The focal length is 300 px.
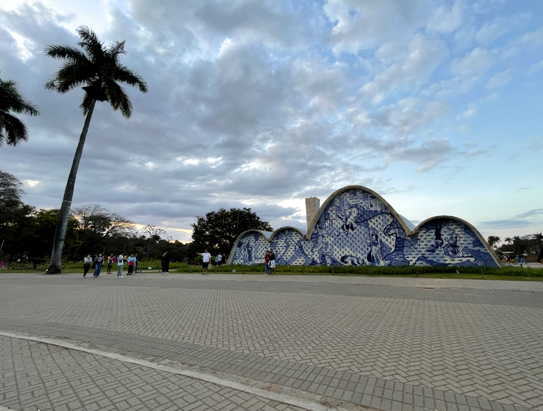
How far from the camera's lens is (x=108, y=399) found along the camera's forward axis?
3.10 meters

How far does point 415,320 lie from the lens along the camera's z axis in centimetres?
630

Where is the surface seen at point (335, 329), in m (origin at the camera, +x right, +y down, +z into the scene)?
(1.20, 2.34, 5.66)

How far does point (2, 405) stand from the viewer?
302 cm

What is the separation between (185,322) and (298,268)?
16442 mm

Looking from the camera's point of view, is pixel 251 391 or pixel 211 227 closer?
pixel 251 391

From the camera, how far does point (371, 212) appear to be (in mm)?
22312

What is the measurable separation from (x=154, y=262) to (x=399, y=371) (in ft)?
116

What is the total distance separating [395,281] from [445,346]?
1006cm

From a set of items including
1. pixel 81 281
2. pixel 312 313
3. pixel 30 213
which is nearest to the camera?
pixel 312 313

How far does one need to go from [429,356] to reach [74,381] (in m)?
4.61

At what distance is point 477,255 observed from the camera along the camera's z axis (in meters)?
19.1

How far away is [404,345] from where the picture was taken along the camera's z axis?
473cm

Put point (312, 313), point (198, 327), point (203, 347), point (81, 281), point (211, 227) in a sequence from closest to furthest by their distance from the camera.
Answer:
point (203, 347) < point (198, 327) < point (312, 313) < point (81, 281) < point (211, 227)

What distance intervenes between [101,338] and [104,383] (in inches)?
84.4

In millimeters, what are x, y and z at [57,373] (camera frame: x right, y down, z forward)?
(-2712, 2121, 3805)

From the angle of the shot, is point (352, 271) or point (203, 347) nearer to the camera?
point (203, 347)

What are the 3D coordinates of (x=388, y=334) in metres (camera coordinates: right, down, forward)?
(2.07, 2.28, 5.33)

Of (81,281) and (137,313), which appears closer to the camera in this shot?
(137,313)

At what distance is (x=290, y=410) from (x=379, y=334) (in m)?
3.08

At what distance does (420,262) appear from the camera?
66.7ft

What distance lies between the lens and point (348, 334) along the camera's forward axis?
5316 mm

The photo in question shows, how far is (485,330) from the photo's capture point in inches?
218
